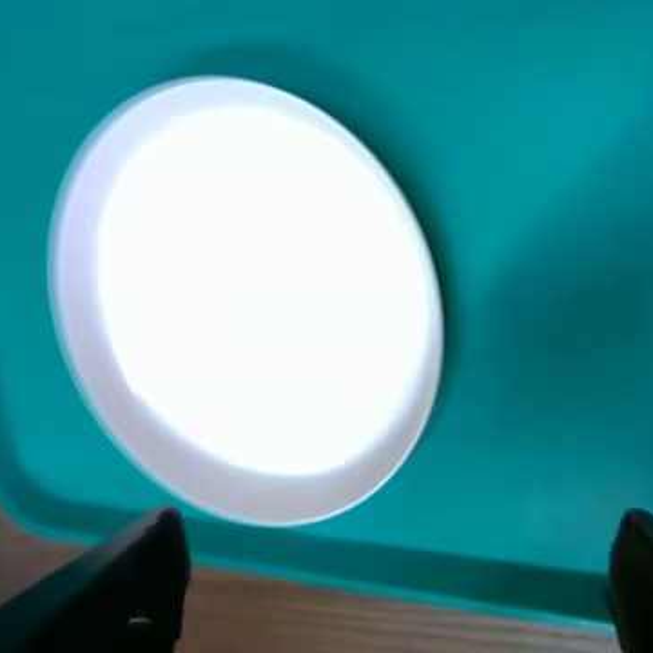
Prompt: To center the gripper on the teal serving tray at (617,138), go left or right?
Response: right

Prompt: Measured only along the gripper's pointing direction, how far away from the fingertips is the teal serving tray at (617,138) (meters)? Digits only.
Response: 0.135

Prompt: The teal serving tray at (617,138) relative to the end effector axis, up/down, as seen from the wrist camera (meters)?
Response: up by 0.046

